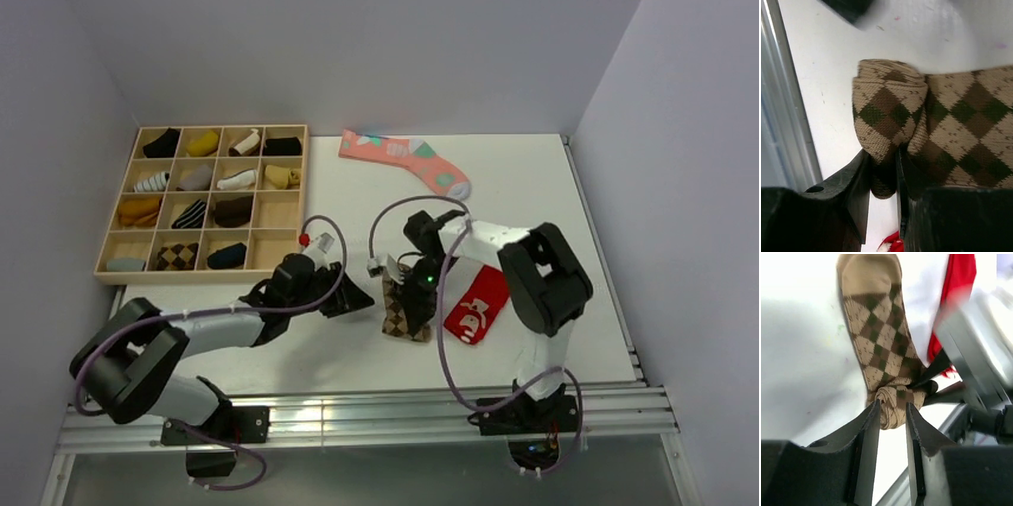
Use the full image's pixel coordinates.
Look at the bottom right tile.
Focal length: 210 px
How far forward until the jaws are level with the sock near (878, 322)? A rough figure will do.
About 10 centimeters
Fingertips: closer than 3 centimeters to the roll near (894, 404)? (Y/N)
N
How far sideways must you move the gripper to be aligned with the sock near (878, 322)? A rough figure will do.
2 centimeters left
